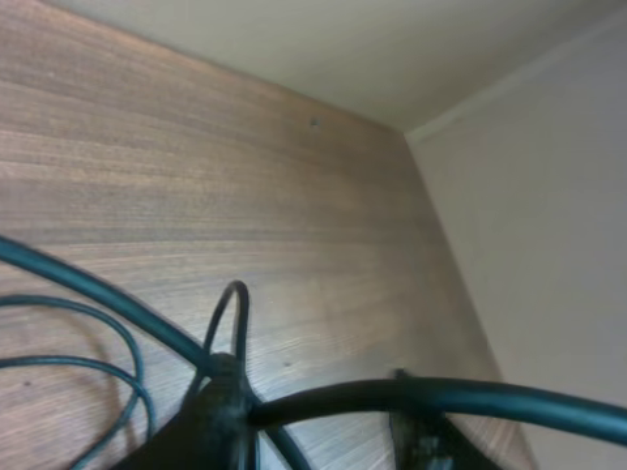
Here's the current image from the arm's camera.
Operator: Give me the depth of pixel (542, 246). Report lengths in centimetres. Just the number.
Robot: 78.6
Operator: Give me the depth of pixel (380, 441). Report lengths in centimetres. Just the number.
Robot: 48.6
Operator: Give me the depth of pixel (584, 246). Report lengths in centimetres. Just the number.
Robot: 74.5
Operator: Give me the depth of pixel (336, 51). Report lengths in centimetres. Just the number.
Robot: 58.8
